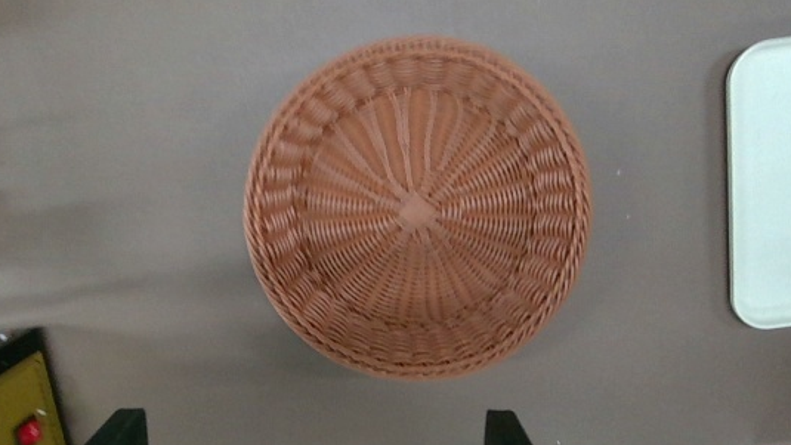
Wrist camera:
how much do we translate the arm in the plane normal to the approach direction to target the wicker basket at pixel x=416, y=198 The move is 6.3 cm to the right and 2.5 cm up.
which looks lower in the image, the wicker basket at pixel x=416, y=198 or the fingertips The fingertips are lower in the image.
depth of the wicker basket The depth is 52.7 cm.
